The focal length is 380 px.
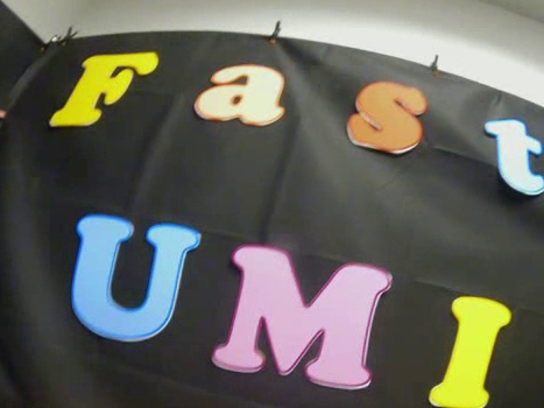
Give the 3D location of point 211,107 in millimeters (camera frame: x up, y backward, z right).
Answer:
(304, -1003, -166)

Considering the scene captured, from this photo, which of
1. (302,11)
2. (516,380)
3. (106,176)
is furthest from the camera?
(302,11)

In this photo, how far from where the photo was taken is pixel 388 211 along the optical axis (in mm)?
876

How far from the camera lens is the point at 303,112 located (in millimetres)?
987

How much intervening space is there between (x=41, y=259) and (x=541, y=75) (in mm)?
1795

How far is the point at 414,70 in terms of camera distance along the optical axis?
1072 mm

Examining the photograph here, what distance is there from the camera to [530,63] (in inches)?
46.52

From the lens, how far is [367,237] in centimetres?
85.0

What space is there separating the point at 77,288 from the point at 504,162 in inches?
46.31

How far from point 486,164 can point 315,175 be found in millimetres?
474

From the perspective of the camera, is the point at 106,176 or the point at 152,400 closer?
the point at 152,400

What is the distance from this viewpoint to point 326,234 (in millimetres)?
854

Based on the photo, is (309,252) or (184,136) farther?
(184,136)

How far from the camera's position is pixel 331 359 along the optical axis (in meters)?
0.743

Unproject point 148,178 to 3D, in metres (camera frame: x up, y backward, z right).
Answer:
(0.083, -0.924, -0.306)

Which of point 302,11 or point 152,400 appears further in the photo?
point 302,11

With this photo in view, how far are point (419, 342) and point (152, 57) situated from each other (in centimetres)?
119.3

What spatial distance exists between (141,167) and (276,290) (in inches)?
19.40

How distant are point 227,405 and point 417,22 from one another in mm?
1569

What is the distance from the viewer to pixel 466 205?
0.881 meters

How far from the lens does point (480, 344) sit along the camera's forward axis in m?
0.736

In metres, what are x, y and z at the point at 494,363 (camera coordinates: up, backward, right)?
(-0.407, -0.714, 0.526)

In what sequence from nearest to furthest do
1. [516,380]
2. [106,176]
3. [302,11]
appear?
[516,380], [106,176], [302,11]
